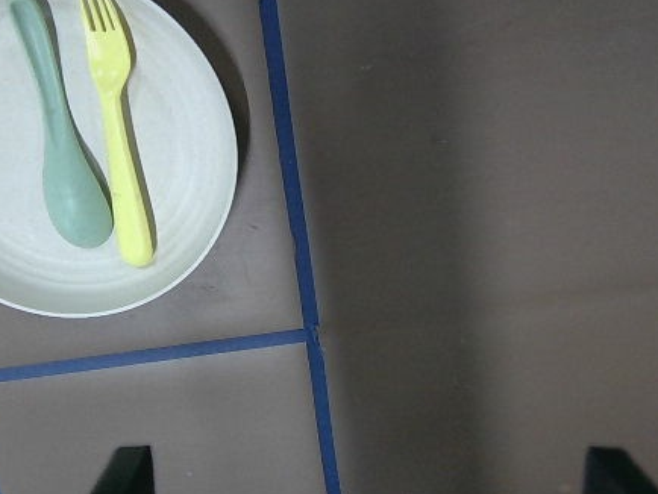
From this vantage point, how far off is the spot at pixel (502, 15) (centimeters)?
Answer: Looks like 40.3 cm.
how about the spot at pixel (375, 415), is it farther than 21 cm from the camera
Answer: yes
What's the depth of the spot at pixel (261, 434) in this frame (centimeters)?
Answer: 49.5 cm or so.
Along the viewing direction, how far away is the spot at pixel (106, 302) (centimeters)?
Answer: About 44.4 cm.
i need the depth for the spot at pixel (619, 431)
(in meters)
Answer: Maybe 0.510 m.
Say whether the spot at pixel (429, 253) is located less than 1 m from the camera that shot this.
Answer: yes
